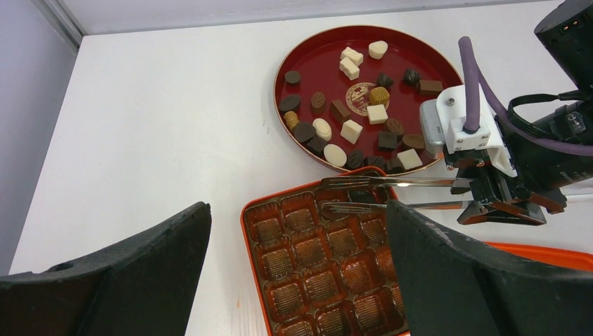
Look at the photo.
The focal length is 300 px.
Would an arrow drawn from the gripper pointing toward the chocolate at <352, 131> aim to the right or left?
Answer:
Right.
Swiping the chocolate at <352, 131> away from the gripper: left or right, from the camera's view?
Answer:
Right.
